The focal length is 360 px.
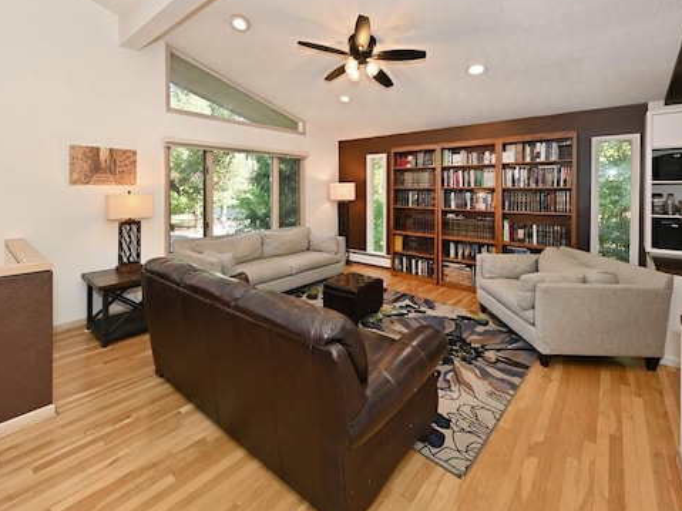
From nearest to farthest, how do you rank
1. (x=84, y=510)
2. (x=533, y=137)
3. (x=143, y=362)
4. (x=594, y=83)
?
(x=84, y=510) → (x=143, y=362) → (x=594, y=83) → (x=533, y=137)

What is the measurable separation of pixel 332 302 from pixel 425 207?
2.60m

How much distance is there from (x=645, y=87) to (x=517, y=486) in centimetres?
394

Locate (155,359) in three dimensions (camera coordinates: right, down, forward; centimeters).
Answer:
(-136, 75, 256)

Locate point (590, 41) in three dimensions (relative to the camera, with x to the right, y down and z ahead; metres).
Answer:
(2.07, -1.80, 3.12)

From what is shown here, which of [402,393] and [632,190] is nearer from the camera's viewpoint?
[402,393]

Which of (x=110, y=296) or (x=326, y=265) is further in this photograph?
(x=326, y=265)

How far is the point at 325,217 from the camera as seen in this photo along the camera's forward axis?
650cm

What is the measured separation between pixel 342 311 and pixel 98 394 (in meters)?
2.16

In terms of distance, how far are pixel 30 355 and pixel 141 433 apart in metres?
0.80

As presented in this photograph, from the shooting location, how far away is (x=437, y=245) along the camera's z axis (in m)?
5.45

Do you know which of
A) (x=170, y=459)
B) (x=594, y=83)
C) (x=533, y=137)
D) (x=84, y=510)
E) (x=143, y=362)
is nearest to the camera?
(x=84, y=510)

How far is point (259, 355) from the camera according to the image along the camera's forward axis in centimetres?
156

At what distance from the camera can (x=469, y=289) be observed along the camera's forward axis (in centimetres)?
516

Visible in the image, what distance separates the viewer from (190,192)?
4448mm

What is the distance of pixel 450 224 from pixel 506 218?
29.0 inches

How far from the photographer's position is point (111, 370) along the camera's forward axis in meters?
2.68

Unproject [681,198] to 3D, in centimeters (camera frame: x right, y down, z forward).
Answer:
(334, -58, 385)

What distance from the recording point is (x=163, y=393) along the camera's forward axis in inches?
95.5

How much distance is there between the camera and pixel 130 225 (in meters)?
3.77

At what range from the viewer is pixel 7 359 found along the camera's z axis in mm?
1917

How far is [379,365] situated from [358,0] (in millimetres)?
2851

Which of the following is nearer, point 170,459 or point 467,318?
point 170,459
